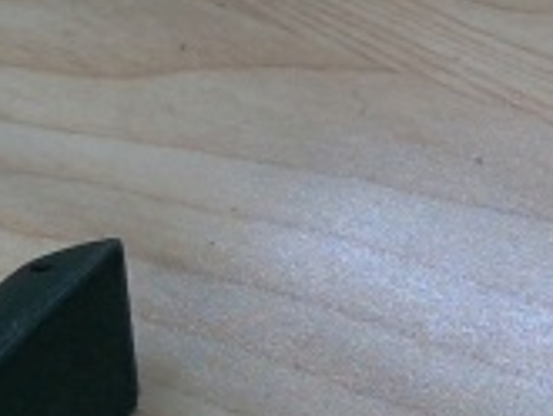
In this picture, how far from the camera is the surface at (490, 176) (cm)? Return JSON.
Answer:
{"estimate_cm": 14.0}
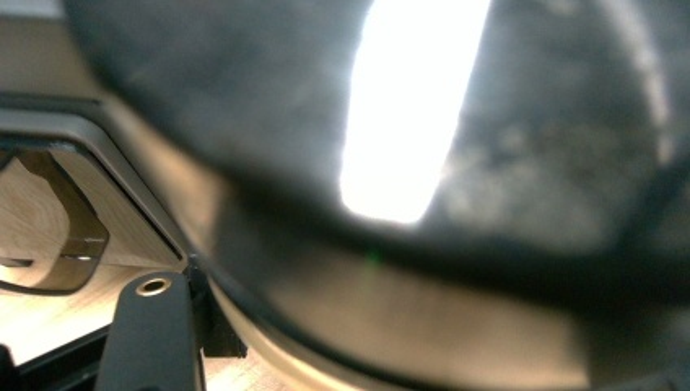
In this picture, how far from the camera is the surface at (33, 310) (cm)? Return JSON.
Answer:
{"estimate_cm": 14.0}
